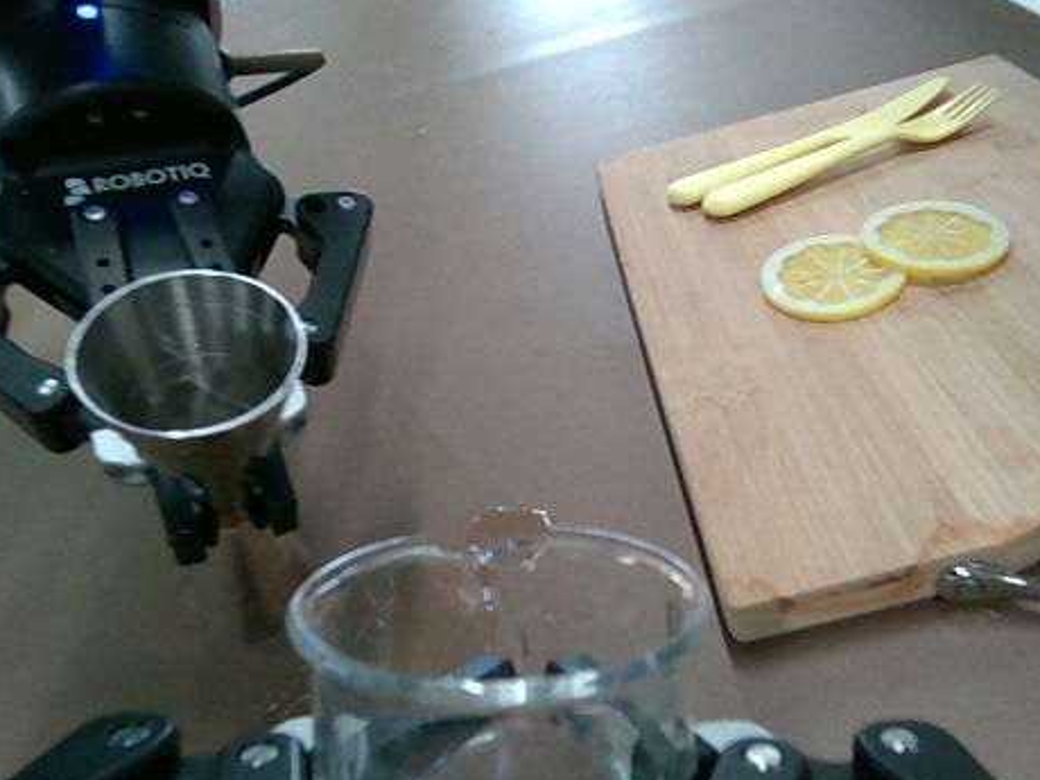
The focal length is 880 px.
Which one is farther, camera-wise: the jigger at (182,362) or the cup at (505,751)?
The jigger
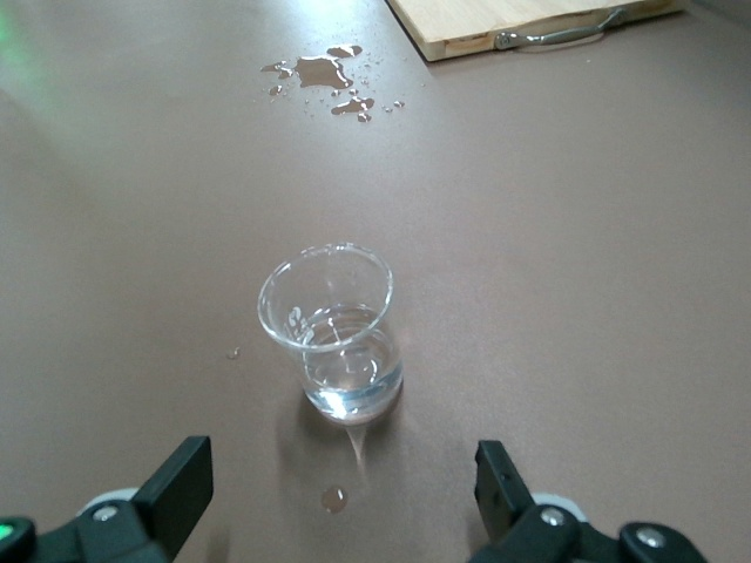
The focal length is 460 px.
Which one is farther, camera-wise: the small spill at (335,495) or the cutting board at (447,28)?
The cutting board
